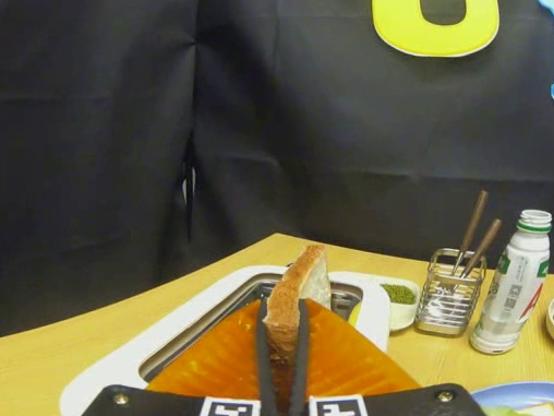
[request] Verify: the cloth wall @ <8, 83> has smaller depth from the camera than the surface at <229, 382>.
[reply] no
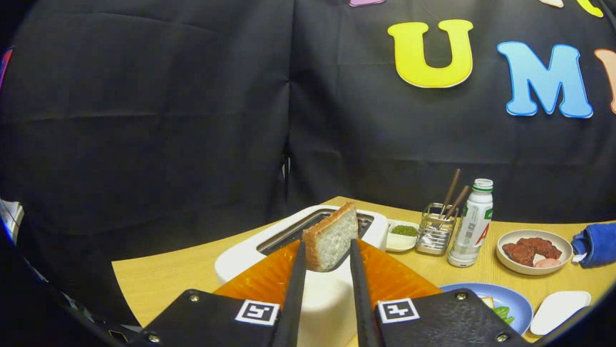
[request] Verify: the white toaster @ <320, 305> has smaller depth from the camera than the white bottle @ <472, 233>.
[reply] yes
